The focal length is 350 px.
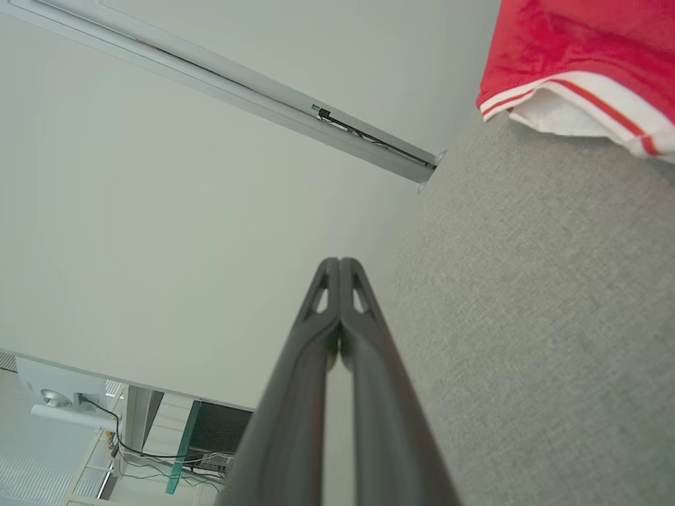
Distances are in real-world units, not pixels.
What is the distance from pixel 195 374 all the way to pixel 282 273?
544mm

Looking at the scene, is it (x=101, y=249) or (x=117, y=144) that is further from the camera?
(x=101, y=249)

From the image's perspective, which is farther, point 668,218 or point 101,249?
point 101,249

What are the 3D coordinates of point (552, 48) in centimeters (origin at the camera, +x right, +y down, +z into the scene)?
(11.8, -11.3, 18.2)

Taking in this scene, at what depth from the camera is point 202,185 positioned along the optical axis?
71.7 centimetres

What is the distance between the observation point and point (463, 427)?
0.674ft

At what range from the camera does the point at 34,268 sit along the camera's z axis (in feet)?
2.916

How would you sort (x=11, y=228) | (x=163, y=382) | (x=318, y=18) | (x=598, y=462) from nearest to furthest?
(x=598, y=462), (x=318, y=18), (x=11, y=228), (x=163, y=382)

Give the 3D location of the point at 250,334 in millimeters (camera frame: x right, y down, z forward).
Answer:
(-247, 233, 984)

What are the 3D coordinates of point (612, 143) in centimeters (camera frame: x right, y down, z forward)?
(14.3, -5.7, 17.2)

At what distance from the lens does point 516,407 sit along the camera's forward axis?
0.176 meters

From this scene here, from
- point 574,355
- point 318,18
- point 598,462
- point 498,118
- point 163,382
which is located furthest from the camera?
point 163,382

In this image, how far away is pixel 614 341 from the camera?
0.466ft

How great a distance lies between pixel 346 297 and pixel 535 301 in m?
0.148

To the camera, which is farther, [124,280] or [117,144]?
[124,280]

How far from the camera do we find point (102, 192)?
29.25 inches

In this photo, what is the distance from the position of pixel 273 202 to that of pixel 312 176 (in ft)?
0.344

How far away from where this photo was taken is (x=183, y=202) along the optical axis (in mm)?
744

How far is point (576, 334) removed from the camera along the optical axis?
0.158 meters

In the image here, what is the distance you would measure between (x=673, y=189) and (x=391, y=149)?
56.3 cm

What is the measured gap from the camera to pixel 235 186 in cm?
71.4

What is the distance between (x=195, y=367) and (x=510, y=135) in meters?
1.109

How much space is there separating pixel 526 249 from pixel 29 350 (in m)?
1.453
